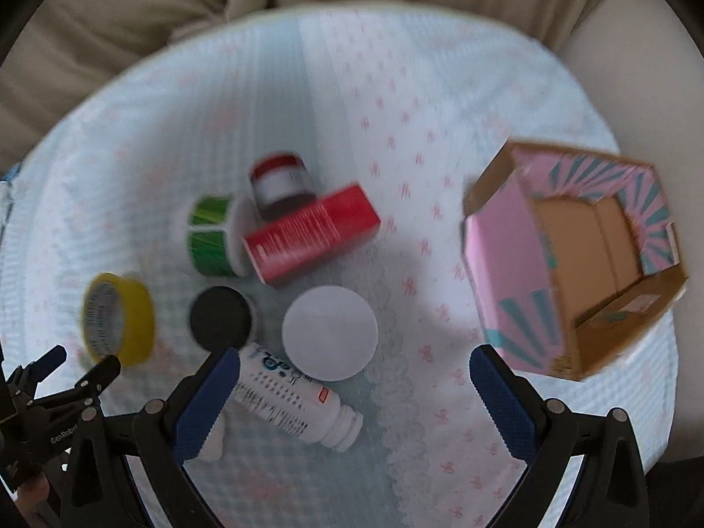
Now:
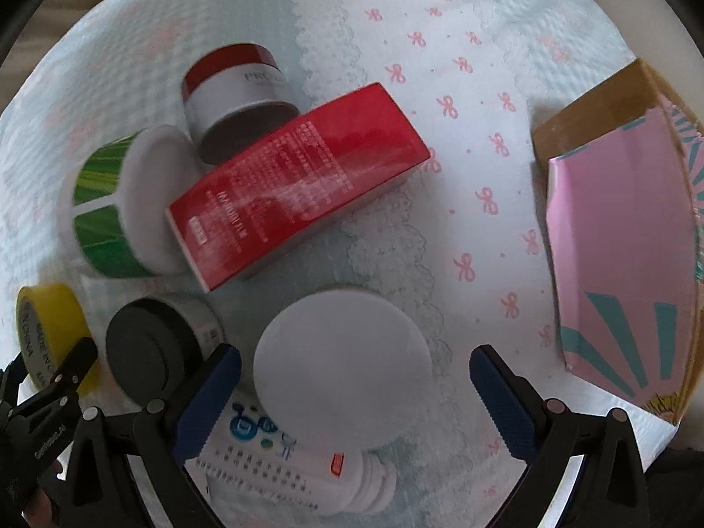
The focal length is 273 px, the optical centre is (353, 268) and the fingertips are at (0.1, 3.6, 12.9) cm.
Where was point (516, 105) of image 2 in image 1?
[454, 183]
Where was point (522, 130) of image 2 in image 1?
[455, 201]
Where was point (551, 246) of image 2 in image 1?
[472, 274]
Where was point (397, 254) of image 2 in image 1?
[368, 278]
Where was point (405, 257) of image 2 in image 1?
[372, 280]
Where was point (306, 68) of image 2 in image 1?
[321, 165]
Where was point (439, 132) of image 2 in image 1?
[397, 206]
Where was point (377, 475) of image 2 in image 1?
[349, 416]
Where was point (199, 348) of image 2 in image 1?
[250, 317]
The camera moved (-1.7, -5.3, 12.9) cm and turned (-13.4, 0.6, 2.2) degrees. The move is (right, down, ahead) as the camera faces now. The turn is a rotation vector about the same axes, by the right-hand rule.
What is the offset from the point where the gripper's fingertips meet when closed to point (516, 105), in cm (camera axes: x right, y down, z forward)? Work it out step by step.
Same point in image 1: (454, 183)
Lens distortion: too large to triangulate
Depth by eye ≈ 18.4 cm
Right of the camera ≈ 15.0 cm
Down from the camera ≈ -15.0 cm
Offset = (right, down, depth) - fingertips = (15.0, -15.0, 18.4) - (0.1, 3.6, 12.9) = (14.9, -18.6, 5.5) cm
Would closing now pinch that exact spot? no
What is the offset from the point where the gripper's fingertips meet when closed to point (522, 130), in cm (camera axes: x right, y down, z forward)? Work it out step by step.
Same point in image 1: (455, 201)
Lens distortion: too large to triangulate
Depth by eye ≈ 18.4 cm
Right of the camera ≈ 14.9 cm
Down from the camera ≈ -12.1 cm
Offset = (right, down, depth) - fingertips = (14.9, -12.1, 18.4) - (0.1, 3.6, 12.9) = (14.8, -15.7, 5.5) cm
Would closing now pinch that exact spot? no
